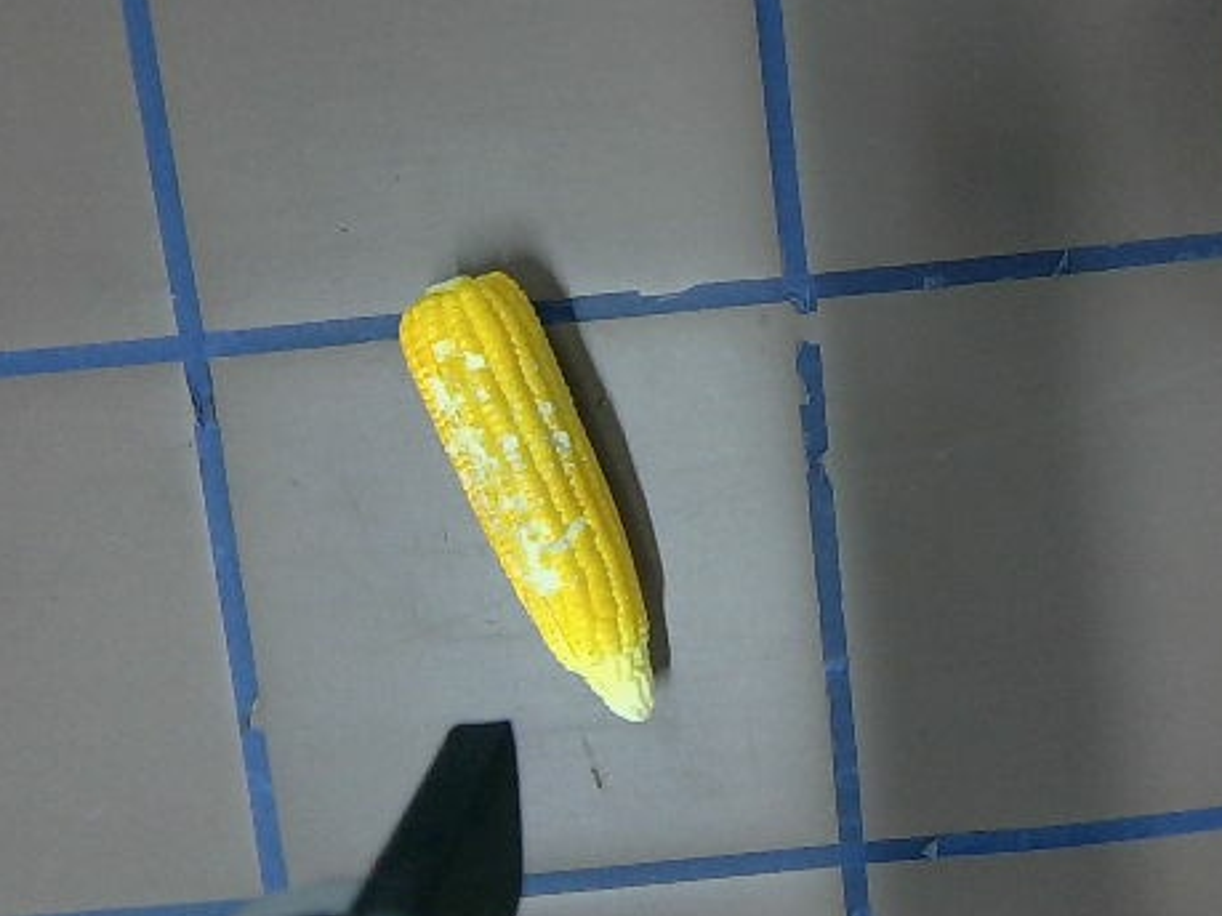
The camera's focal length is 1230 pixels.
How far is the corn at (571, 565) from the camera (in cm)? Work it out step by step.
Physical size ≈ 18.7 cm
Edges: (446, 284), (640, 719)
Size in pixels = √((640 − 446)² + (719 − 284)²) = 476 px
Distance = focal length × physical size / size in pixels = 1230 × 18.7 / 476 = 48.3 cm
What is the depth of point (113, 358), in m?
0.490
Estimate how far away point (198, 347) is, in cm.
49.0
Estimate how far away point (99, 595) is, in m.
0.501
